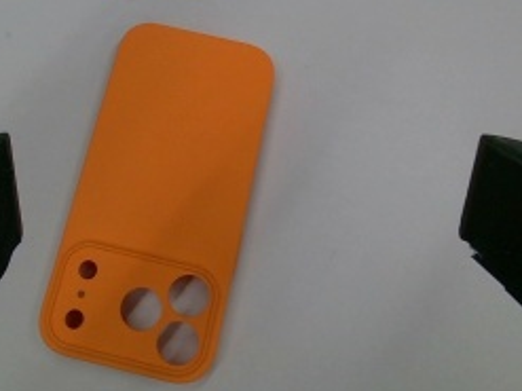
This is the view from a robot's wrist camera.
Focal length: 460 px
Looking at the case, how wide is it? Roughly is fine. roughly 0.07 m
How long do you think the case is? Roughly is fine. roughly 0.15 m
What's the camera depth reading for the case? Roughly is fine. roughly 0.20 m
